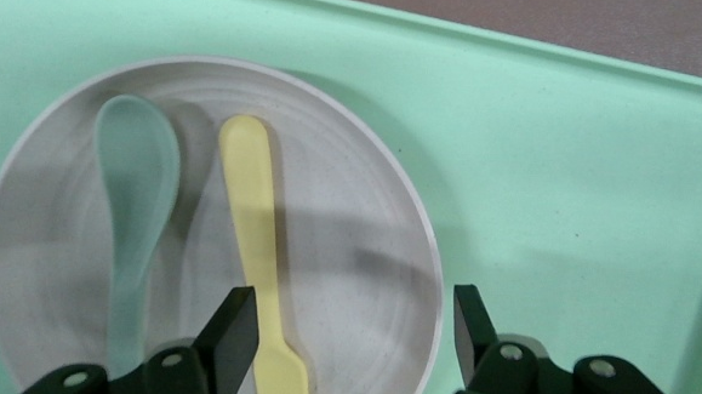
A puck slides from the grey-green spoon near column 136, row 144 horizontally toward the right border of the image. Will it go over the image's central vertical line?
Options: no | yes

yes

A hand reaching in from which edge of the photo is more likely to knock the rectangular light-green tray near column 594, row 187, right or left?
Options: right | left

right

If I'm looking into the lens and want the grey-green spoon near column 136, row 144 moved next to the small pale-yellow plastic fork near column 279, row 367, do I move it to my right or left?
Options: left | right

left

